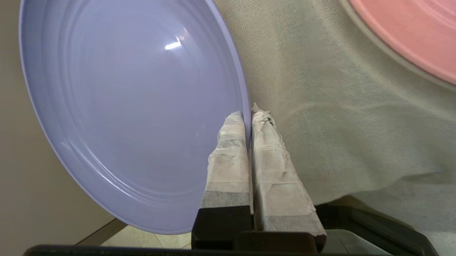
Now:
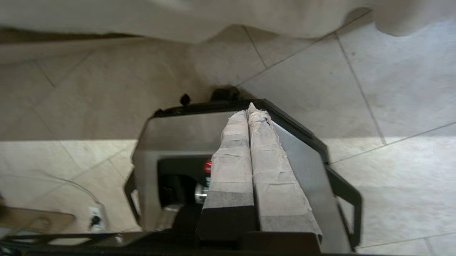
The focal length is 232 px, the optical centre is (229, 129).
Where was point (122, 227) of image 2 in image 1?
out of view
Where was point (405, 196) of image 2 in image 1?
out of view
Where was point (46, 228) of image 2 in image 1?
out of view
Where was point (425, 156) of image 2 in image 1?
out of view
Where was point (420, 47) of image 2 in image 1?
out of view
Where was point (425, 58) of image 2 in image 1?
out of view
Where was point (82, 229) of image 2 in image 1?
out of view
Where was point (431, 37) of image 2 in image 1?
out of view
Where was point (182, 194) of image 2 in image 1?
out of view
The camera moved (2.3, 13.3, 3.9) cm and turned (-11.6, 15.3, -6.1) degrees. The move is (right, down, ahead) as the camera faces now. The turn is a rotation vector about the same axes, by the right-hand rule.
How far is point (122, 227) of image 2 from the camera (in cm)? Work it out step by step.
In image 1: out of view, so can't triangulate
Depth by eye ≈ 112.1 cm
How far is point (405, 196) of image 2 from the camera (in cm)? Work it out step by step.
In image 1: out of view, so can't triangulate
Depth by eye ≈ 66.0 cm
